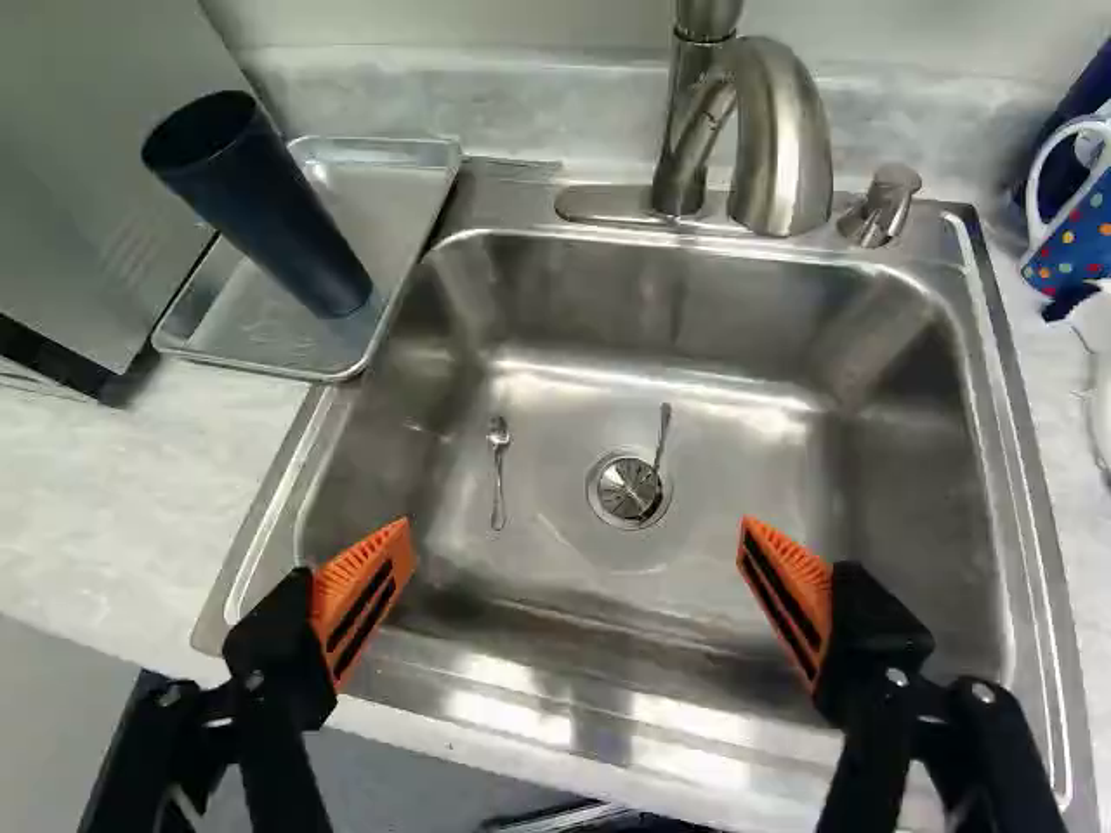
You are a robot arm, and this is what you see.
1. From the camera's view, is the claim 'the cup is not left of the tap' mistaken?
yes
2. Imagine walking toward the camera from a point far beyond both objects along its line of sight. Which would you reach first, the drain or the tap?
the drain
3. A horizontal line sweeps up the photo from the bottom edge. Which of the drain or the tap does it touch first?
the drain
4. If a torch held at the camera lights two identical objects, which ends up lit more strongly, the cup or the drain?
the cup
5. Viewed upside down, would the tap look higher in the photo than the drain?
no
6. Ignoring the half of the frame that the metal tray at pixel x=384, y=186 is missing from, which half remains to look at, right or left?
left
